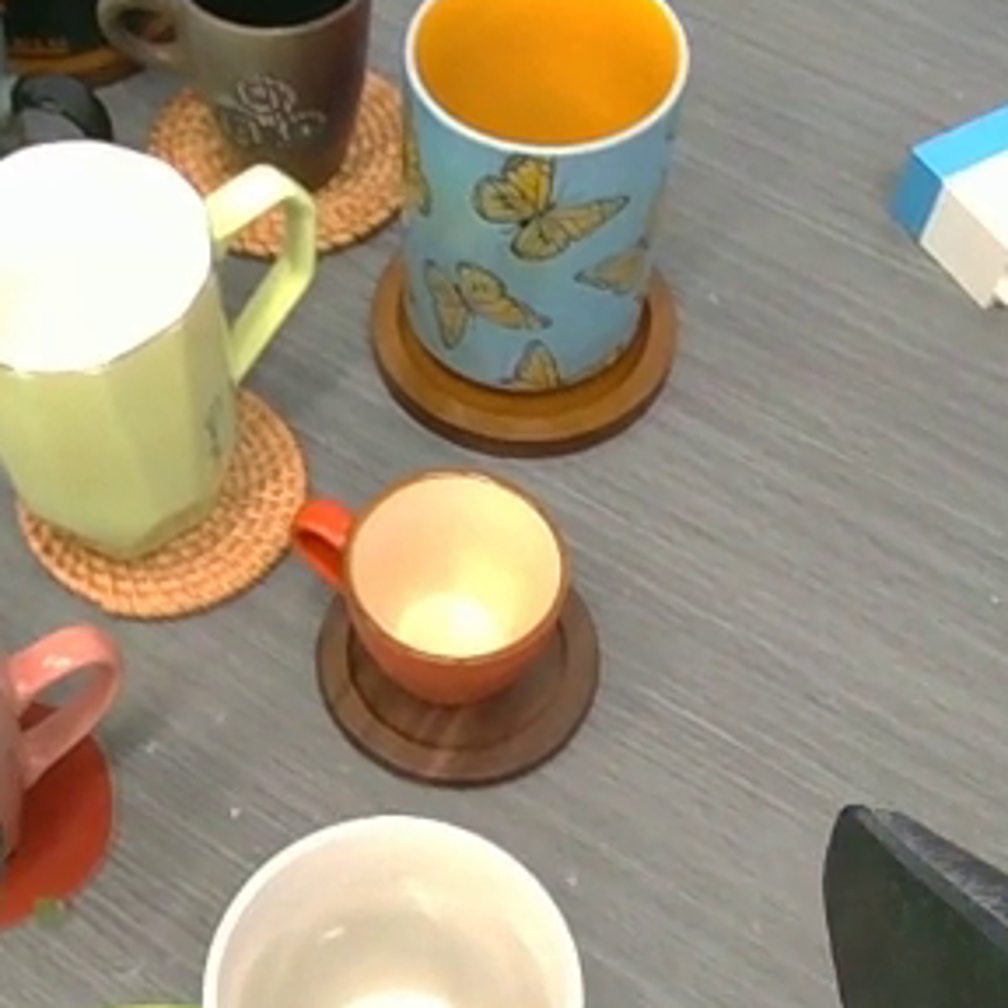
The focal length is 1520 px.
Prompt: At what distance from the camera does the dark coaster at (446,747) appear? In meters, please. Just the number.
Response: 0.467

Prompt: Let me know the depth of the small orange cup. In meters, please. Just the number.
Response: 0.436

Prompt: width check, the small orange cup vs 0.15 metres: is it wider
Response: no

